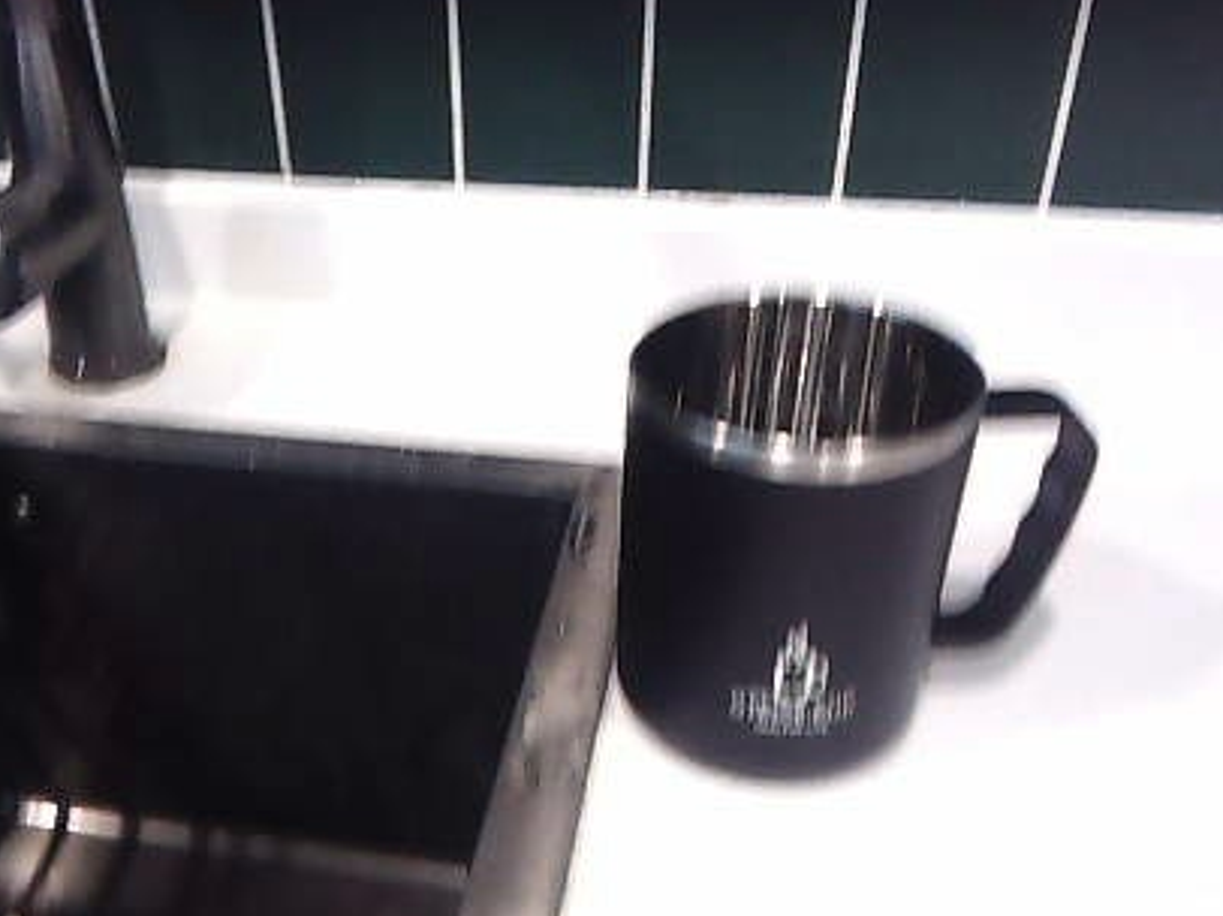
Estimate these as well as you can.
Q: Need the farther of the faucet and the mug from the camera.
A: Looking at the faucet and the mug, the one further back is the faucet.
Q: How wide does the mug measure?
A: To grasp the mug, the gripper must open about 0.115m.
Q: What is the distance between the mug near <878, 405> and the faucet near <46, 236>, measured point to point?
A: distance from the mug near <878, 405> to the faucet near <46, 236> is roughly 0.305m
